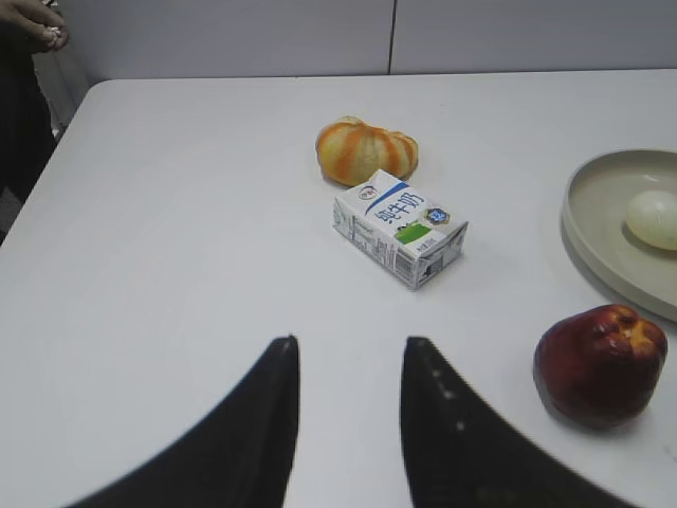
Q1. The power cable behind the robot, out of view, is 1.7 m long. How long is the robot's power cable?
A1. The power cable is 1.7 m long.

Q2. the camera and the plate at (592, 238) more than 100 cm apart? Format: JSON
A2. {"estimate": false}

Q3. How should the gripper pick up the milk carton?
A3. Gently, across its narrow sides, without squeezing hard

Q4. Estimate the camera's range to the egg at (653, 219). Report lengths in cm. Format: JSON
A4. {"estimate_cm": 41.8}

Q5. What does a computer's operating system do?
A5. It manages the computer's hardware and lets other programs run on it.

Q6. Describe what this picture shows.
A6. A dark two-fingered gripper is over a white table holding a milk carton, a bread-like orange and cream item, a dark red fruit and a round dish with a pale, rounded object in it.

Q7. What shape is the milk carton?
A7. A rectangular box

